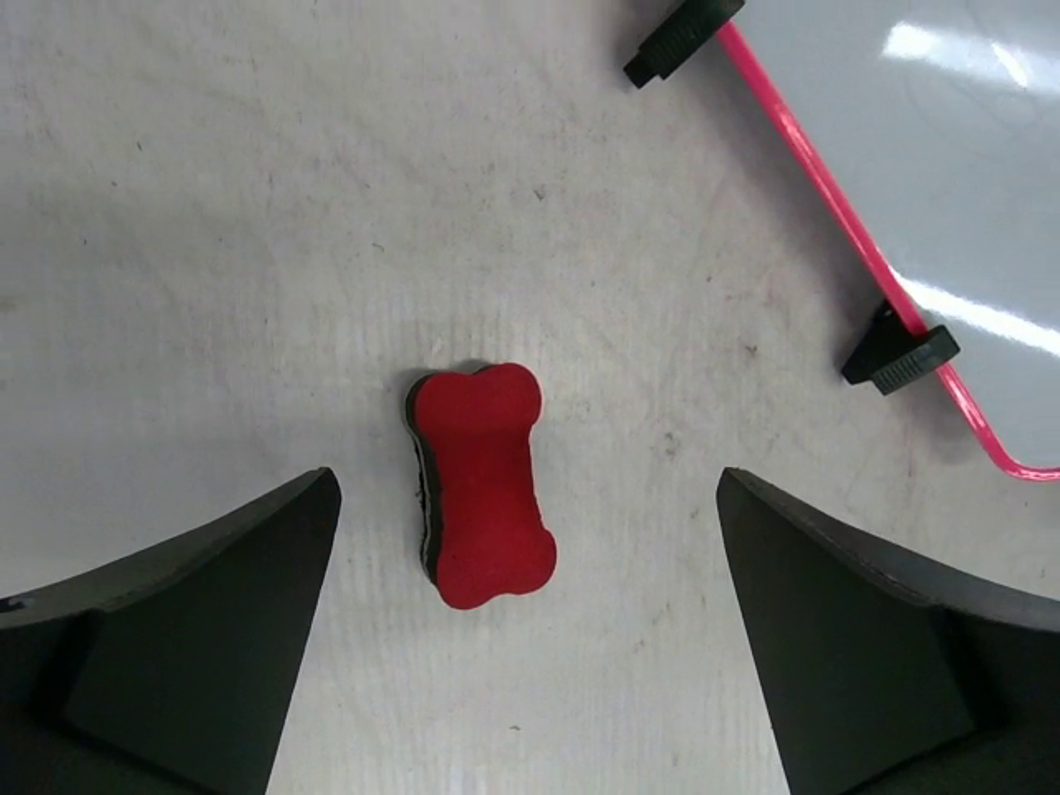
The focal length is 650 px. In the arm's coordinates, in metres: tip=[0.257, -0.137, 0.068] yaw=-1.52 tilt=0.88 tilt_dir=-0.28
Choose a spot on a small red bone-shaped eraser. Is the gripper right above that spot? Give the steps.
Small red bone-shaped eraser: at (481, 484)
Going straight down, the gripper lands at: (474, 457)
Gap right in the picture ~ 0.003 m
Gap up in the picture ~ -0.008 m
Picture right, in the arm's axes = (cos(yaw), sin(yaw)) = (cos(-1.52), sin(-1.52)) = (0.051, -0.999)
Picture up, in the arm's axes = (-sin(yaw), cos(yaw)) = (0.999, 0.051)
Move = gap right * picture right + gap up * picture up = 0.003 * (0.051, -0.999) + (-0.008) * (0.999, 0.051) = (-0.008, -0.003) m
Target = tip + move = (0.257, -0.137) + (-0.008, -0.003) = (0.249, -0.140) m
Distance to move = sqrt((-0.008)**2 + (-0.003)**2) = 0.009 m
Lined up (within 0.02 m)? 0.009 < 0.02, so yes
